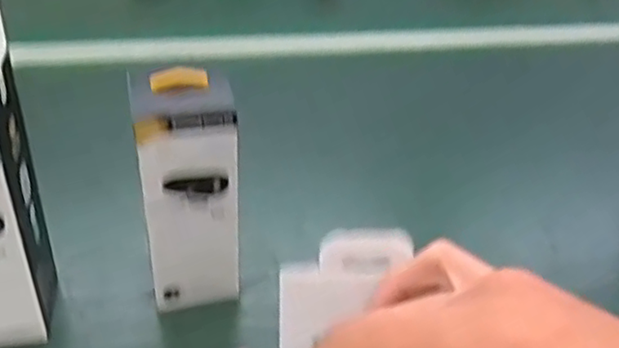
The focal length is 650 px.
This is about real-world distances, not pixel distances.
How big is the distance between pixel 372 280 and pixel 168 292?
34.0 centimetres

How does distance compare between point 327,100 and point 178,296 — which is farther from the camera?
point 327,100

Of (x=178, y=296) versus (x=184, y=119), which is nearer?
(x=184, y=119)

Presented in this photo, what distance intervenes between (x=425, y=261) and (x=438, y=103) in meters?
0.684

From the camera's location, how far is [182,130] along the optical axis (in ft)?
1.558

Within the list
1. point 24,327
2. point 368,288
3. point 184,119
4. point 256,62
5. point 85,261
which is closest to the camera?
point 368,288

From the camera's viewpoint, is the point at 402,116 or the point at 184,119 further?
the point at 402,116

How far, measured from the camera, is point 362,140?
37.82 inches

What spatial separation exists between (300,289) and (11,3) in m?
0.943

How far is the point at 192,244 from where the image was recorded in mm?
545

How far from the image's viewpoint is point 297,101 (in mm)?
947

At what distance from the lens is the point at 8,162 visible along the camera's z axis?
1.488 feet

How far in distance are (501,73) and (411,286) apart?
2.217 ft

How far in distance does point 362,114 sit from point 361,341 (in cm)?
76.2

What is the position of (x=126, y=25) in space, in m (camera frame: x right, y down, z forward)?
(-0.341, -0.277, 1.218)

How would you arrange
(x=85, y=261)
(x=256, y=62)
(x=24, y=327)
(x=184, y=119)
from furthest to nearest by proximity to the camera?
1. (x=256, y=62)
2. (x=85, y=261)
3. (x=24, y=327)
4. (x=184, y=119)

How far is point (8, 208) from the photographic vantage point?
0.459m

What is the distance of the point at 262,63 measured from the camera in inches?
36.34

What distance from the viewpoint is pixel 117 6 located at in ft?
3.886

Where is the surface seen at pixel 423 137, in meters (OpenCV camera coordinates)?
(0.164, -0.052, 0.939)

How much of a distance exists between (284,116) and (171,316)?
0.436m

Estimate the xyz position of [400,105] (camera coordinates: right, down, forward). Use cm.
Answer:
(13.0, -9.7, 93.0)

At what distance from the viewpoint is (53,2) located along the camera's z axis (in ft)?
3.581
